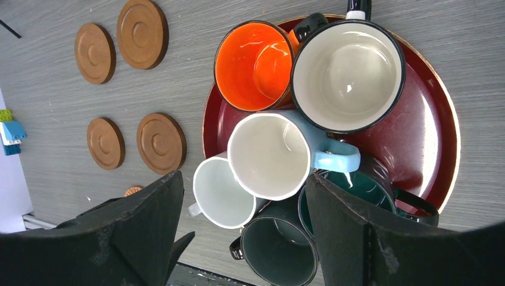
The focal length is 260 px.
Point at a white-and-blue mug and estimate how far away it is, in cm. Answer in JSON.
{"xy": [274, 155], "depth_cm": 28.8}
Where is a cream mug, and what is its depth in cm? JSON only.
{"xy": [348, 71], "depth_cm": 27.9}
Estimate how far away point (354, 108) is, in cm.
28.4
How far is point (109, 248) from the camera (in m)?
0.07
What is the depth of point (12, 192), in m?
0.80
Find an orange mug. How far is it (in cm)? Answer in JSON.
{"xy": [256, 65], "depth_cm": 32.7}
